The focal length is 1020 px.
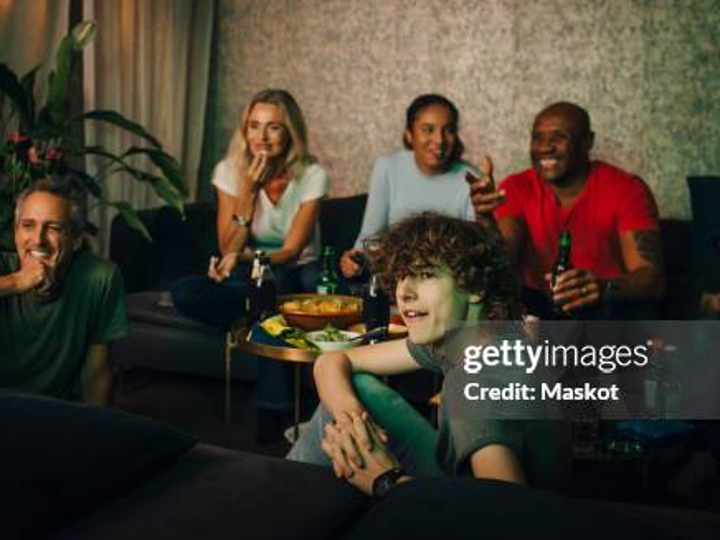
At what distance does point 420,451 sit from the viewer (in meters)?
1.82

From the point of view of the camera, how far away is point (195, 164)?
4.86 meters

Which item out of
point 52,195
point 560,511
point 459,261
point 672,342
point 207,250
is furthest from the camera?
point 207,250

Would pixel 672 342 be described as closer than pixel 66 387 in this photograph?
No

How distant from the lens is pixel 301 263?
374 centimetres

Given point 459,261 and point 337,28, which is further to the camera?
point 337,28

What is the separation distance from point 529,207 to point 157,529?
2.25m

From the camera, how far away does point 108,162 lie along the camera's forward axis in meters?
4.30

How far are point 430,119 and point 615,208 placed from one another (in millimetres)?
718

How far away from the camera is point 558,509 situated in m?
1.43

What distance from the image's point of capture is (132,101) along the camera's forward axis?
14.7ft

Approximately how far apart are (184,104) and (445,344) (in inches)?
125

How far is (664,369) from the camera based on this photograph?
9.01 feet

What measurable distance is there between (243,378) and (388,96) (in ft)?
5.20

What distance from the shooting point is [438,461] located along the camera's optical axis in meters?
1.71

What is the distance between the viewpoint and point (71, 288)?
2547mm

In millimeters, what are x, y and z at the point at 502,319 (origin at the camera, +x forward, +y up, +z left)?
(1880, -91, -263)

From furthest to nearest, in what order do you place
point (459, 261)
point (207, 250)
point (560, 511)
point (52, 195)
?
point (207, 250), point (52, 195), point (459, 261), point (560, 511)

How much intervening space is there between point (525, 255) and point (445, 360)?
1.68m

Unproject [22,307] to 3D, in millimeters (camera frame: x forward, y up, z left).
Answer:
(2525, -94, 836)

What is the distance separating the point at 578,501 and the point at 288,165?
2458 mm

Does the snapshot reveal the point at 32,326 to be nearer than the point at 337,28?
Yes

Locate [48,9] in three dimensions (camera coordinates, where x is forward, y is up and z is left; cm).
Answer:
(394, 101, 121)
